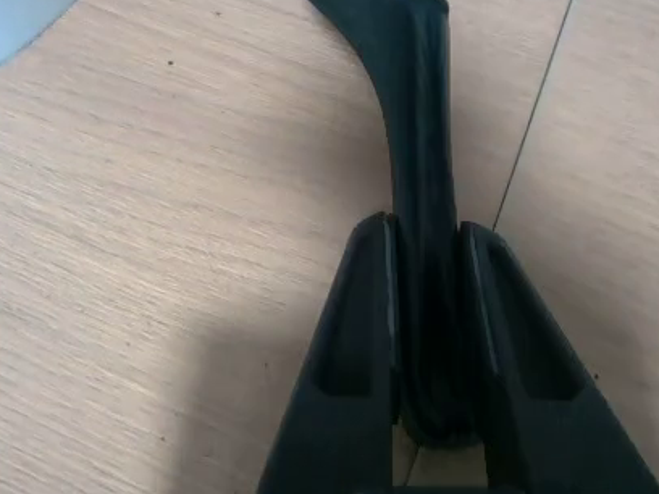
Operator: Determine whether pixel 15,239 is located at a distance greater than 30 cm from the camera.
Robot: No
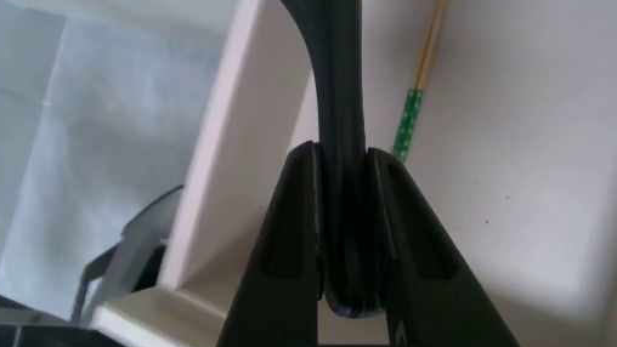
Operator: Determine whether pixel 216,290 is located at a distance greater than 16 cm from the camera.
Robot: Yes
